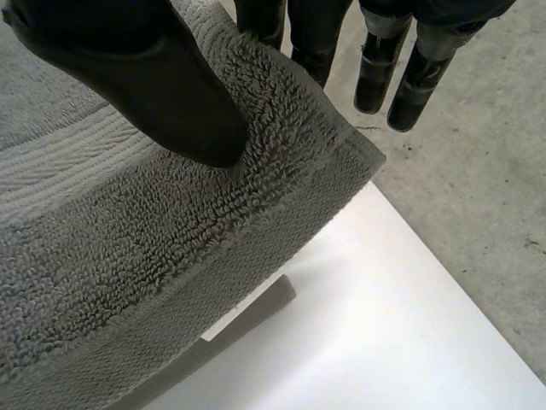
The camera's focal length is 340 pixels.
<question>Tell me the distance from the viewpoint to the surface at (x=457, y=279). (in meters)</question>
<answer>0.487m.</answer>
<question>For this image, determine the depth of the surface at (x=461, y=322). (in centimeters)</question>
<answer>42.0cm.</answer>
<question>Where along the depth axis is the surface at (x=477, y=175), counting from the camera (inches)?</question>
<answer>18.2in.</answer>
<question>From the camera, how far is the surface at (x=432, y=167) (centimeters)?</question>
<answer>50.0cm.</answer>
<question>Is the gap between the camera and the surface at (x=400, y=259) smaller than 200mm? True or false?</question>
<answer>False.</answer>
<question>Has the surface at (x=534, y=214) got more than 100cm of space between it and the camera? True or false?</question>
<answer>False.</answer>
